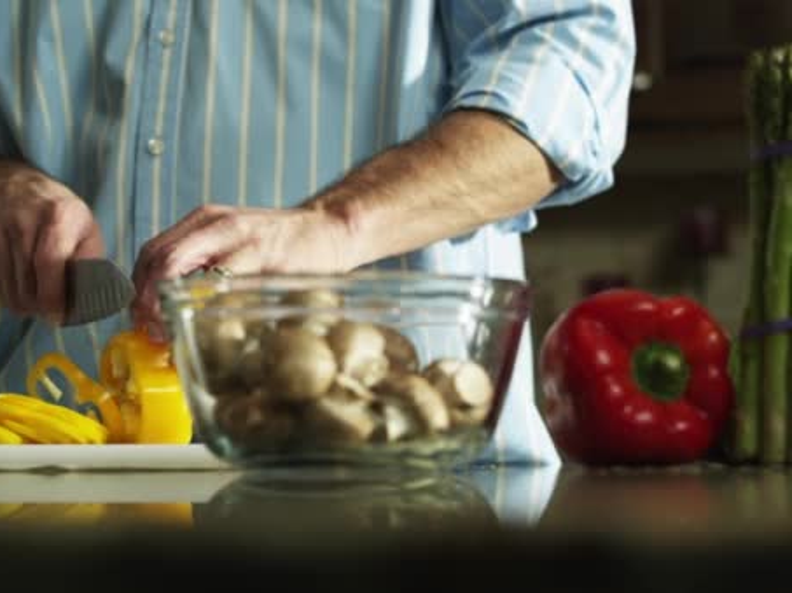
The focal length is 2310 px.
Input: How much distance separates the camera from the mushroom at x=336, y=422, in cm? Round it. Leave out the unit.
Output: 114
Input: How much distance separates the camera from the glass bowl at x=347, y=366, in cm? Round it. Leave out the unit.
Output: 114
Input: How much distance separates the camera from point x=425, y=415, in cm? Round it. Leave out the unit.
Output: 116
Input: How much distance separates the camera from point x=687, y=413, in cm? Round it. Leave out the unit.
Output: 160
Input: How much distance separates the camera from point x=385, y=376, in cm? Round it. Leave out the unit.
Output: 115
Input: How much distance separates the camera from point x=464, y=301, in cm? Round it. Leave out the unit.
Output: 119
